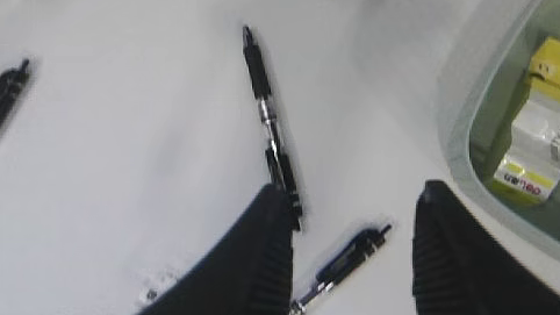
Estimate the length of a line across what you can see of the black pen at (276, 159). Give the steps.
True size ~ 14.2 cm
Opposite edges: (242, 29), (296, 231)
Apparent size = sqrt((296 - 242)**2 + (231 - 29)**2) = 209 px
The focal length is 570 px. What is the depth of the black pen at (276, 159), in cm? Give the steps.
Distance = focal length * true size / apparent size = 570 * 14.2 / 209 = 38.7 cm
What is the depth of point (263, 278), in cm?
8.5
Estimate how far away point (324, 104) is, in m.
0.395
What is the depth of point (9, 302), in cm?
34.7
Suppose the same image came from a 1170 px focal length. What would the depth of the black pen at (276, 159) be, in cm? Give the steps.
Distance = focal length * true size / apparent size = 1170 * 14.2 / 209 = 79.5 cm
